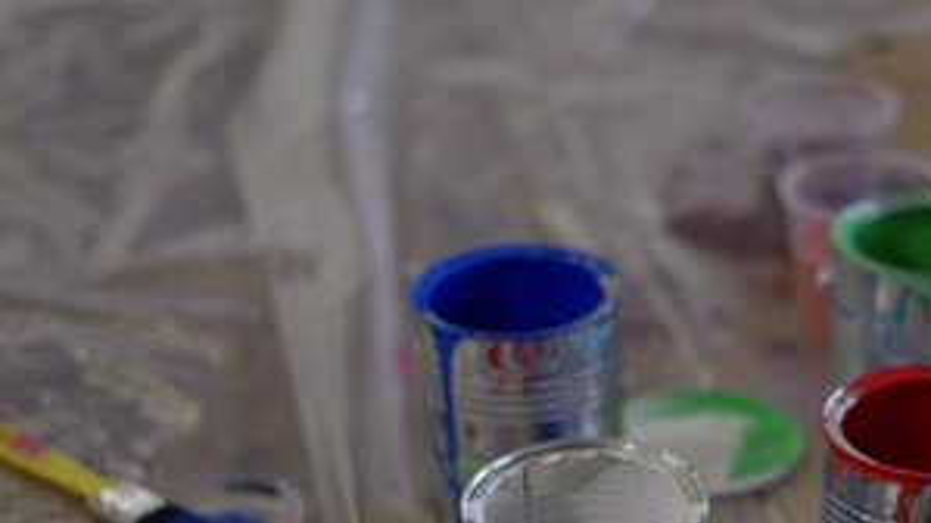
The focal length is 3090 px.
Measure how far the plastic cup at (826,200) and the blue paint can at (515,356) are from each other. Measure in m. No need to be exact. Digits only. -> 0.3
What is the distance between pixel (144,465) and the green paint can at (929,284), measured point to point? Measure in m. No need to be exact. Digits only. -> 0.4
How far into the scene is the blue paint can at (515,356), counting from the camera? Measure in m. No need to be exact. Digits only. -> 1.4
